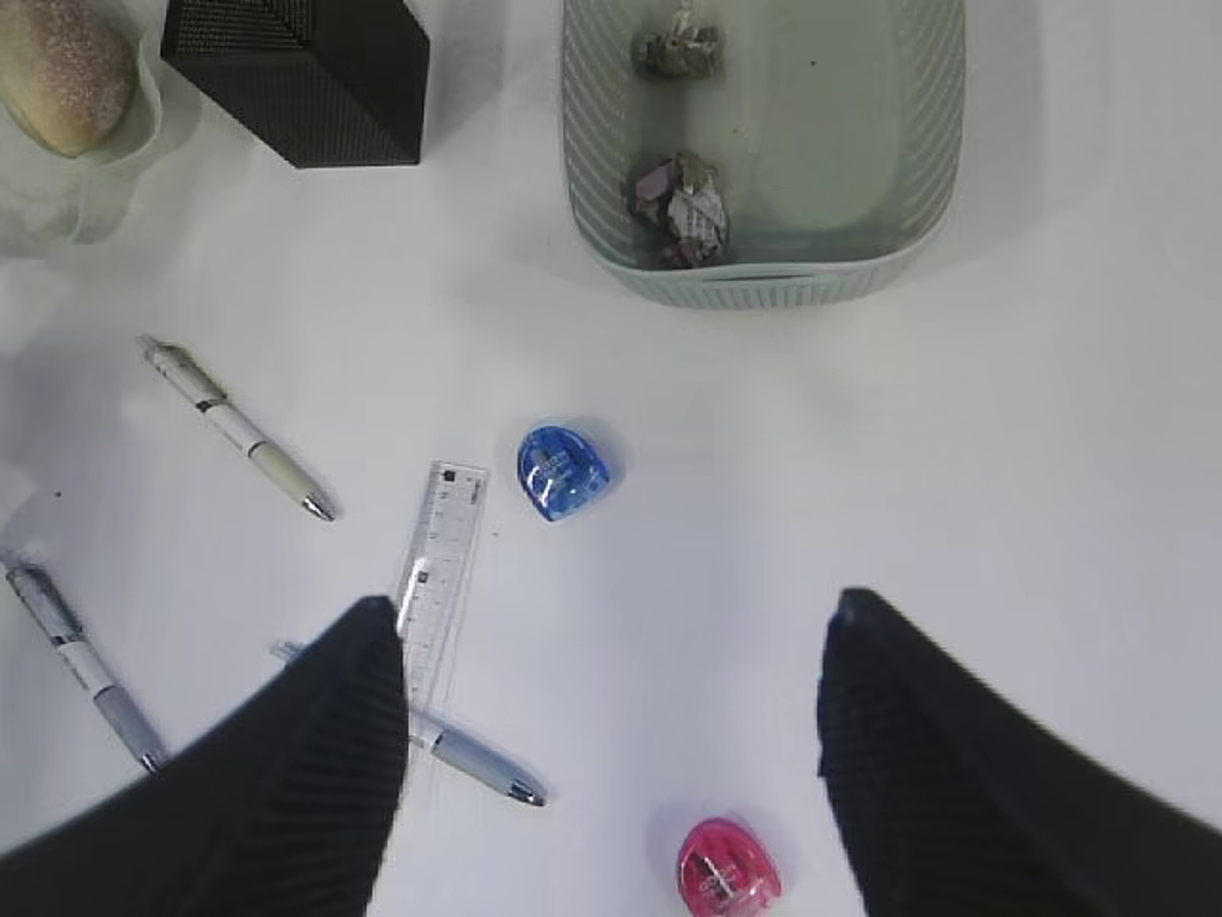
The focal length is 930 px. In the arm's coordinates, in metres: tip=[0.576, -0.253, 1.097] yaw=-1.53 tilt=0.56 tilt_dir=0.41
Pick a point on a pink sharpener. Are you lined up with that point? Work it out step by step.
Pink sharpener: pixel (728, 874)
Going straight down, the gripper lands at: (744, 535)
Offset right in the image: about -0.008 m
Offset up in the image: about -0.136 m
Image right, in the arm's axes = (cos(yaw), sin(yaw)) = (cos(-1.53), sin(-1.53)) = (0.041, -0.999)
Image up, in the arm's axes = (-sin(yaw), cos(yaw)) = (0.999, 0.041)
Move = offset right * image right + offset up * image up = -0.008 * (0.041, -0.999) + (-0.136) * (0.999, 0.041) = (-0.136, 0.002) m
Target = tip + move = (0.576, -0.253) + (-0.136, 0.002) = (0.440, -0.251) m
Distance to move = sqrt((-0.136)^2 + 0.002^2) = 0.136 m
Lined up (within 0.02 m)? 0.136 >= 0.02, so no
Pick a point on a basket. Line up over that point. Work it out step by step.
Basket: pixel (829, 115)
Going straight down, the gripper lands at: (744, 535)
Offset right in the image: about 0.044 m
Offset up in the image: about 0.196 m
Image right, in the arm's axes = (cos(yaw), sin(yaw)) = (cos(-1.53), sin(-1.53)) = (0.041, -0.999)
Image up, in the arm's axes = (-sin(yaw), cos(yaw)) = (0.999, 0.041)
Move = offset right * image right + offset up * image up = 0.044 * (0.041, -0.999) + 0.196 * (0.999, 0.041) = (0.198, -0.036) m
Target = tip + move = (0.576, -0.253) + (0.198, -0.036) = (0.774, -0.289) m
Distance to move = sqrt(0.198^2 + (-0.036)^2) = 0.201 m
Already lined up (within 0.02 m)? 0.201 >= 0.02, so no
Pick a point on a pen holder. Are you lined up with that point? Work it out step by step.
Pen holder: pixel (325, 77)
Going straight down, the gripper lands at: (744, 535)
Offset right in the image: about -0.169 m
Offset up in the image: about 0.198 m
Image right, in the arm's axes = (cos(yaw), sin(yaw)) = (cos(-1.53), sin(-1.53)) = (0.041, -0.999)
Image up, in the arm's axes = (-sin(yaw), cos(yaw)) = (0.999, 0.041)
Move = offset right * image right + offset up * image up = -0.169 * (0.041, -0.999) + 0.198 * (0.999, 0.041) = (0.191, 0.177) m
Target = tip + move = (0.576, -0.253) + (0.191, 0.177) = (0.767, -0.076) m
Distance to move = sqrt(0.191^2 + 0.177^2) = 0.260 m
Lined up (within 0.02 m)? 0.260 >= 0.02, so no
